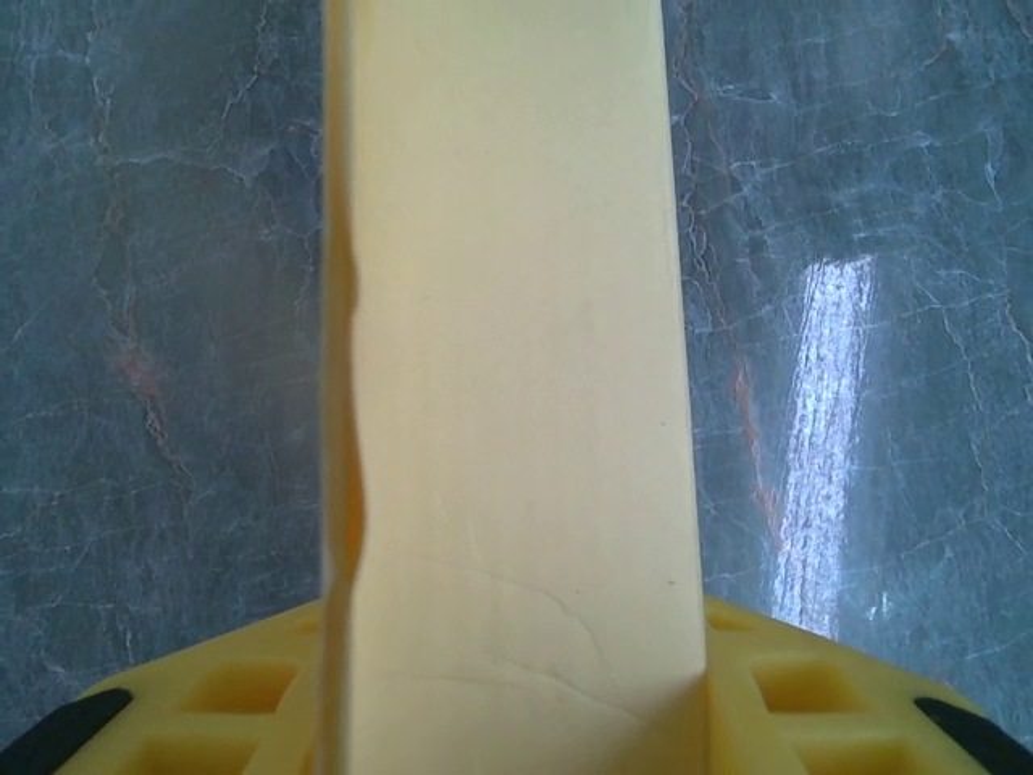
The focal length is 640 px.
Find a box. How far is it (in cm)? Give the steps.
Position in the image: (509, 357)
Opposite edges: (325, 387), (686, 387)
Size in the image = 686 - 325 = 361 px
Actual size ~ 3.9 cm
Distance = focal length * actual size / size in the image = 640 * 3.9 / 361 = 6.9 cm
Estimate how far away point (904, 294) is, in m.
0.182
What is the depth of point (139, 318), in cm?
17.7
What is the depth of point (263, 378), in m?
0.176
